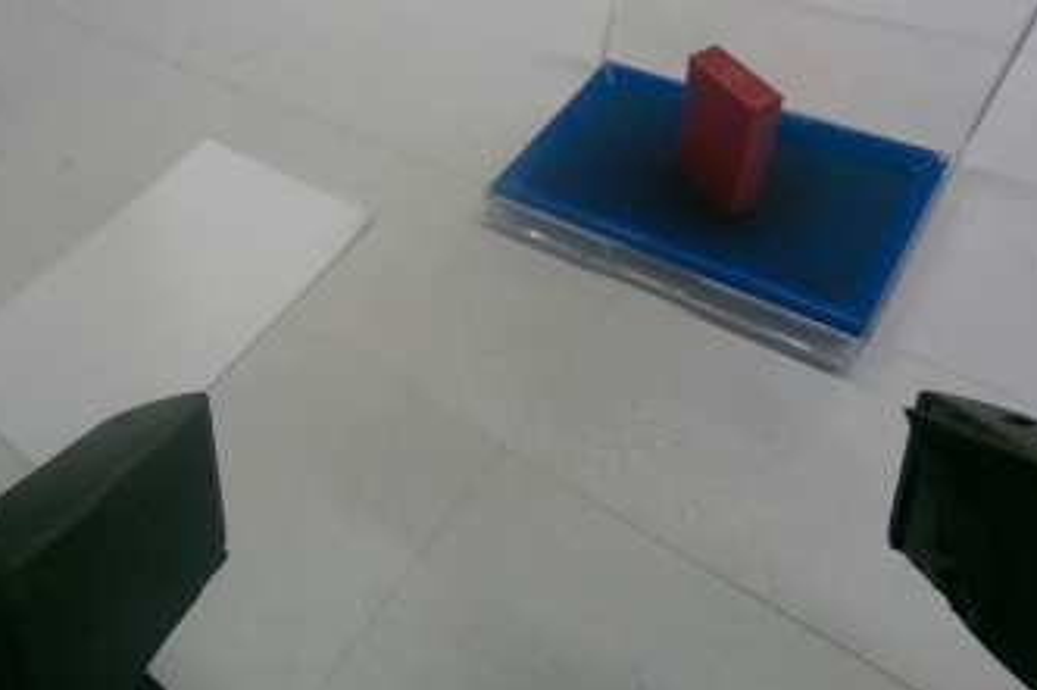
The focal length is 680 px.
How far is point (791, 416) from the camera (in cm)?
20.1
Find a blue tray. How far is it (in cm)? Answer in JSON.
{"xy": [807, 254], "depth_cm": 21.4}
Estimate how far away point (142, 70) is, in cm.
35.4
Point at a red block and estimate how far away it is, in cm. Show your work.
Location: (735, 101)
Edge pixels: (720, 206), (737, 63)
Apparent size = √((737 − 720)² + (206 − 63)²) = 144 px
Real size ≈ 4.4 cm
Depth = focal length × real size ÷ apparent size = 680 × 4.4 ÷ 144 = 20.8 cm
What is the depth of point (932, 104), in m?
0.265
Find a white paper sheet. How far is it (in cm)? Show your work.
Location: (132, 323)
Edge pixels: (2, 430), (302, 186)
Apparent size = √((302 − 2)² + (430 − 186)²) = 387 px
Real size ≈ 14.4 cm
Depth = focal length × real size ÷ apparent size = 680 × 14.4 ÷ 387 = 25.3 cm
